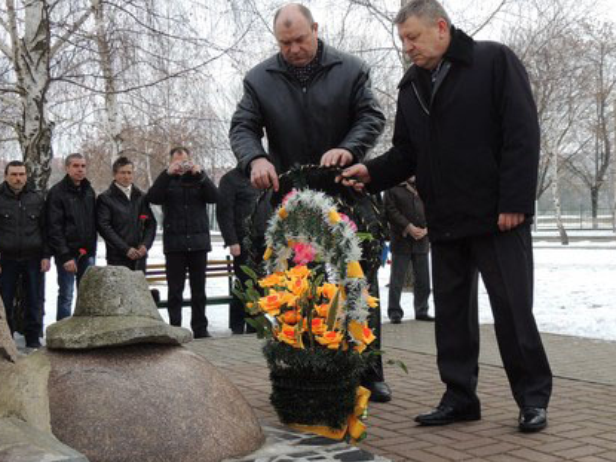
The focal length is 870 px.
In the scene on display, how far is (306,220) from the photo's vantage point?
4.35m

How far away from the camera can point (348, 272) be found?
423cm

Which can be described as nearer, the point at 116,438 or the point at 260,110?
the point at 116,438

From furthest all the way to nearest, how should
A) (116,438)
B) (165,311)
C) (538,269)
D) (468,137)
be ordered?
(538,269) > (165,311) > (468,137) > (116,438)

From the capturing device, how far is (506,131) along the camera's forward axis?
4.54 metres

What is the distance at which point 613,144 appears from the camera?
40.5 m

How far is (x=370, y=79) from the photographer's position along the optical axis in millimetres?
5195

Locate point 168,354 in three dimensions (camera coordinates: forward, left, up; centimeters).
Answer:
(388, 63, -55)

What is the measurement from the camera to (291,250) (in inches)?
172

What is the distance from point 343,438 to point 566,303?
24.5ft

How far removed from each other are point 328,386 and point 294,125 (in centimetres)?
158

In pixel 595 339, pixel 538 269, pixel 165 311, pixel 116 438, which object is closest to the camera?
pixel 116 438

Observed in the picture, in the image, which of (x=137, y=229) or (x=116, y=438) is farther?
(x=137, y=229)

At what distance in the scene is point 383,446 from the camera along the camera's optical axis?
14.3 feet

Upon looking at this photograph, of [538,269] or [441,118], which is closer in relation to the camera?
[441,118]

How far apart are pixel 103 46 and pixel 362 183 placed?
810 cm

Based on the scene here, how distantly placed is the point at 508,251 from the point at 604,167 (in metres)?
37.2

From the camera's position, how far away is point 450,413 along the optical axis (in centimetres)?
487

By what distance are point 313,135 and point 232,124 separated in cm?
47

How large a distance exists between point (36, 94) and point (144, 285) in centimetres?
634

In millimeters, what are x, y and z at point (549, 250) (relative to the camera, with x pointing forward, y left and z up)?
(25825, -7137, -571)

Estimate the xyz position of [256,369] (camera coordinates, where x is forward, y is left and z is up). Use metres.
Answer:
(6.88, 0.41, -1.09)

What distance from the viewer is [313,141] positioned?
4.99 m
